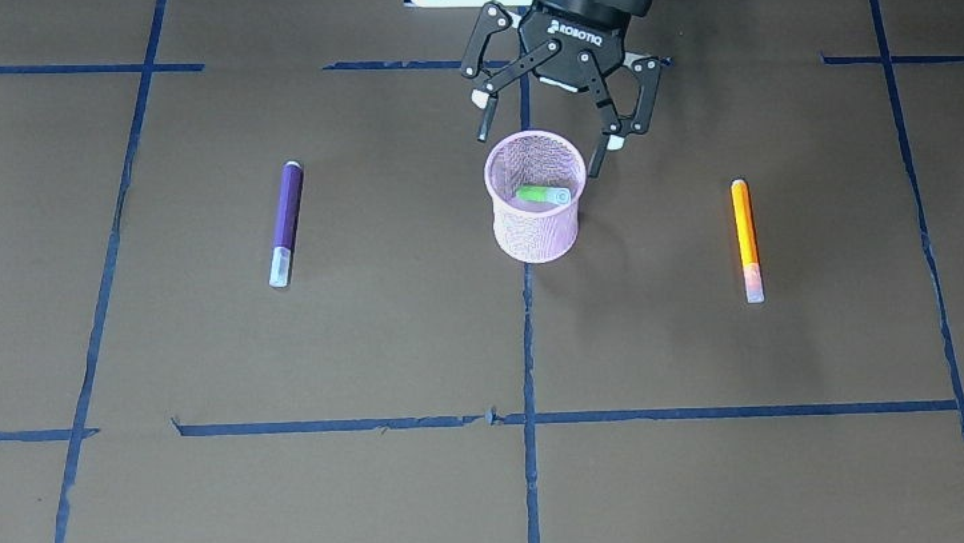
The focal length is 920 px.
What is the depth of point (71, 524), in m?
0.780
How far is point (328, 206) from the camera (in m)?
0.918
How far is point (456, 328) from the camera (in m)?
0.870
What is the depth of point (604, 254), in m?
0.906
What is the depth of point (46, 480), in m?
0.794
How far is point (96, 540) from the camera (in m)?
0.777
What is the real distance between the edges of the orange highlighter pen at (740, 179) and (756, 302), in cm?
13.3
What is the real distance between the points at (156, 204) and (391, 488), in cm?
37.7
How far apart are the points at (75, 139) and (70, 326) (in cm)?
20.8
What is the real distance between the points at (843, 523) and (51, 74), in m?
0.915
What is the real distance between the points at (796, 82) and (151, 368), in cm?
71.4
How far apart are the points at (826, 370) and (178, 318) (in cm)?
60.9
